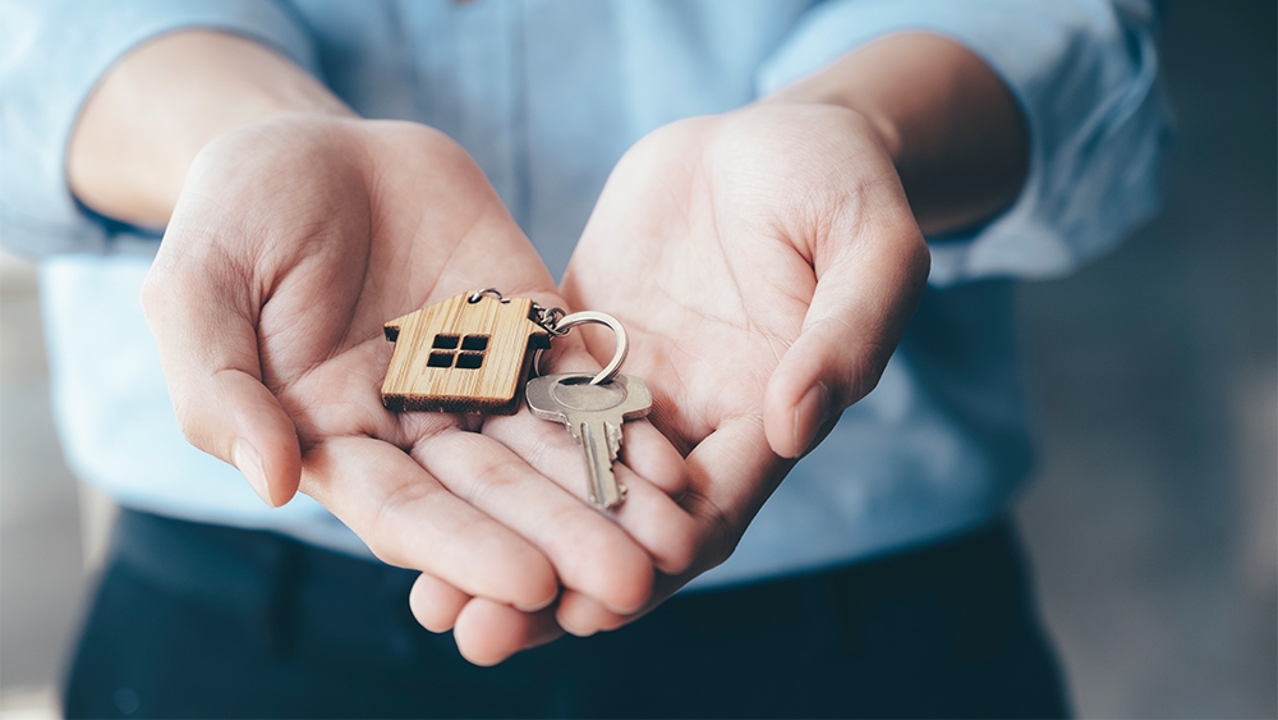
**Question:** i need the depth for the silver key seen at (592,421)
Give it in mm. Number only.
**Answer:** 246

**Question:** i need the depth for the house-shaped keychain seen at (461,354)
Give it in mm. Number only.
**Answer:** 274

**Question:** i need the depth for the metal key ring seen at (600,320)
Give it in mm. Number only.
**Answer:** 279

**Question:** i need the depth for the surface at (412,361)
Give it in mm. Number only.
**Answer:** 264

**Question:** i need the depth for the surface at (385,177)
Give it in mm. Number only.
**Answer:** 301

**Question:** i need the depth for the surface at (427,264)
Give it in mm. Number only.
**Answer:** 297

